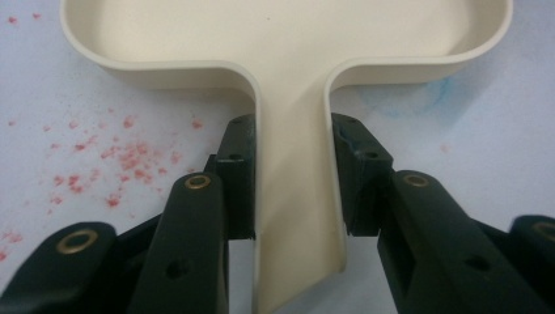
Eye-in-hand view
[request] Tell me if the spot at (105, 160) is beyond 10 in from the camera.
[reply] no
[request] I want to know how far the spot at (58, 34) is from the camera. Give it in inches. Use a full sentence.
[reply] The spot at (58, 34) lies at roughly 5.4 in from the camera.
[request] What's the camera's distance to the spot at (409, 156) in inches? Use a full sentence.
[reply] From where the picture was taken, the spot at (409, 156) is about 4.9 in away.
[request] Distance of the spot at (415, 298) from the lens in inches? Use a full sentence.
[reply] The z-distance from the camera to the spot at (415, 298) is 2.3 in.
[request] How far into the scene is the spot at (337, 62), counting from the camera in inches? Use a full sentence.
[reply] The spot at (337, 62) has a depth from the camera of 4.5 in.
[request] What's the distance to the spot at (238, 170) from the camera position in inches? Use a full sentence.
[reply] Looking through the camera, the spot at (238, 170) is about 2.9 in away.
